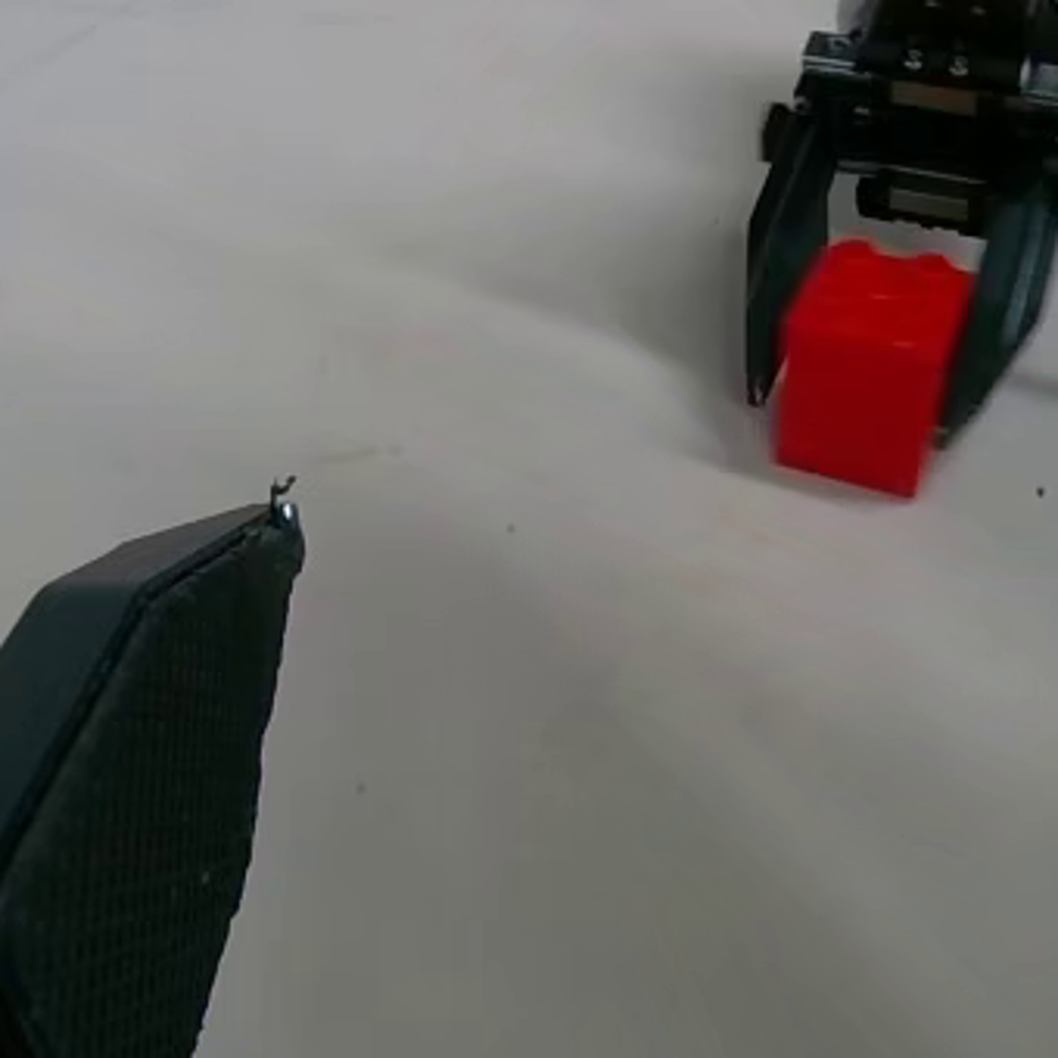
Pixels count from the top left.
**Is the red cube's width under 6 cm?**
Yes

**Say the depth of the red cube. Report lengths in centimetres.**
Maybe 23.5 cm.

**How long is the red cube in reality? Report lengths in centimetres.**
About 4.6 cm, I think.

